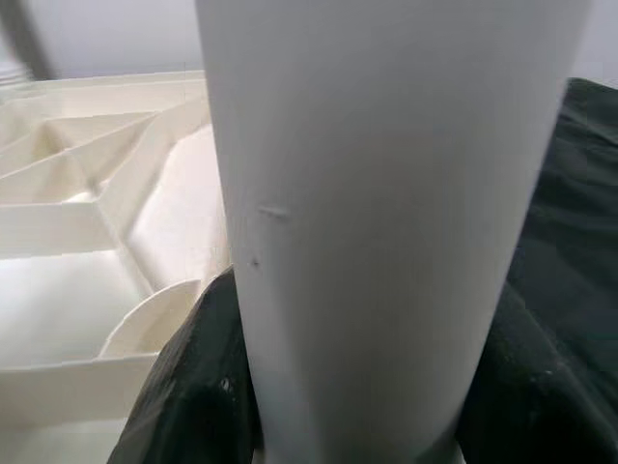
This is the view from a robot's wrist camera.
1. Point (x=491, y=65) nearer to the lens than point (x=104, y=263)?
Yep
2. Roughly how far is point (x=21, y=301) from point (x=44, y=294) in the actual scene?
1.1 cm
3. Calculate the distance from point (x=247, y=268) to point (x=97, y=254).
21.2 cm
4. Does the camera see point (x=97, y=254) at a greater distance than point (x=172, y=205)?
Nope
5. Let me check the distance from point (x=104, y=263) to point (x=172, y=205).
6.5 cm
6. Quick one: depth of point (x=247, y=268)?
5.6 cm
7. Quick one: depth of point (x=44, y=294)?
20.9 cm
